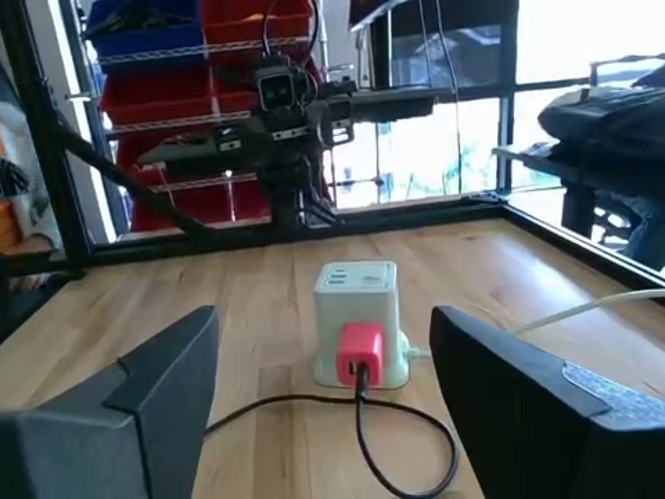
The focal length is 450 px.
[request] I'm wondering how far the spot at (79, 343) is from the spot at (351, 384). (in m)
[reply] I get 0.332 m.
[request] Is the spot at (432, 466) less than 0.2 m from the camera?
[reply] no
[request] Let me check the distance from the spot at (276, 246) to the spot at (432, 466). (in m)
[reply] I get 0.508 m.
[request] Distance between the spot at (582, 33) and the spot at (43, 327) please
(in m)
[reply] The distance is about 3.822 m.
[request] Estimate the camera's range to the spot at (78, 50). (in m)
[reply] 2.084 m from the camera.
